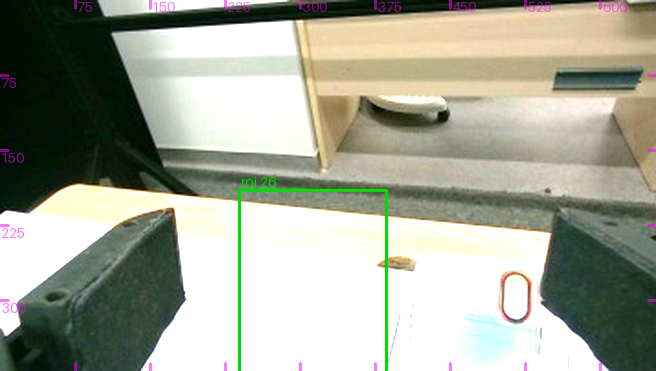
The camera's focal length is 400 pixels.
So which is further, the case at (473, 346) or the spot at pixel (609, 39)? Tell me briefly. The spot at pixel (609, 39) is deeper.
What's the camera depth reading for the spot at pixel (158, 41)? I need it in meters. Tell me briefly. It's 1.54 m away.
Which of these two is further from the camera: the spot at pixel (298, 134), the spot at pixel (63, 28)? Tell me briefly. The more distant is the spot at pixel (298, 134).
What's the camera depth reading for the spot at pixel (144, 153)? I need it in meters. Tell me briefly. About 1.56 m.
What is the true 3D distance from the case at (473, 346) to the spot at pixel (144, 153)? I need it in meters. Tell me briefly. Straight line: 1.56 m.
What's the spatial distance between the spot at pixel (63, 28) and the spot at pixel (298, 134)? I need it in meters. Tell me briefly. Close to 0.85 m.
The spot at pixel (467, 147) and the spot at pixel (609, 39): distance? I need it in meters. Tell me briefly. About 0.66 m.
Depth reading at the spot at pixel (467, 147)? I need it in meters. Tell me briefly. That's 1.69 m.
